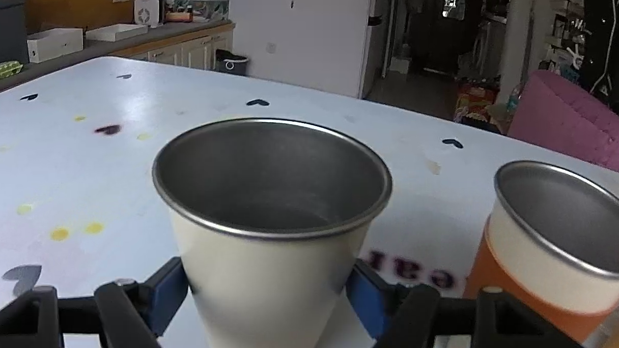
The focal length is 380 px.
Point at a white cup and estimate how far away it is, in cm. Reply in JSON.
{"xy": [274, 204], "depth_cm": 15.1}
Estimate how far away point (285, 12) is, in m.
2.64
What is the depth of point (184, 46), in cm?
236.8
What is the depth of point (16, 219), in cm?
24.1
